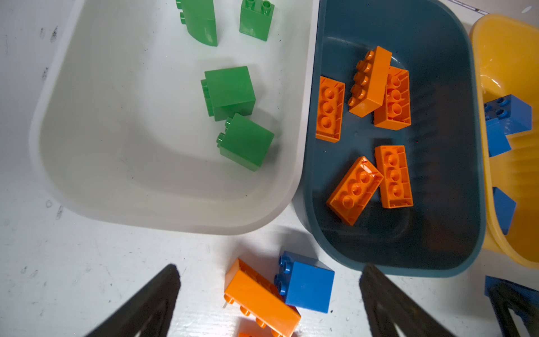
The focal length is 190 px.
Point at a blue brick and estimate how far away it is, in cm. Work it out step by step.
Position in the image: (304, 279)
Edge pixels: (275, 275), (331, 288)
Size in the image = √((331 − 275)² + (288 − 275)²) = 57 px
Physical size ≈ 4.9 cm
Distance = focal length × physical size / size in the image = 190 × 4.9 / 57 = 16.3 cm
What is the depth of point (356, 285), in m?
0.20
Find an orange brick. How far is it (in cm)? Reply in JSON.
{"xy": [395, 191], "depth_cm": 21.3}
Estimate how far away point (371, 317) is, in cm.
8.5
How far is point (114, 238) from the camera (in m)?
0.16
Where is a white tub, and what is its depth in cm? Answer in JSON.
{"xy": [128, 160], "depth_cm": 17.0}
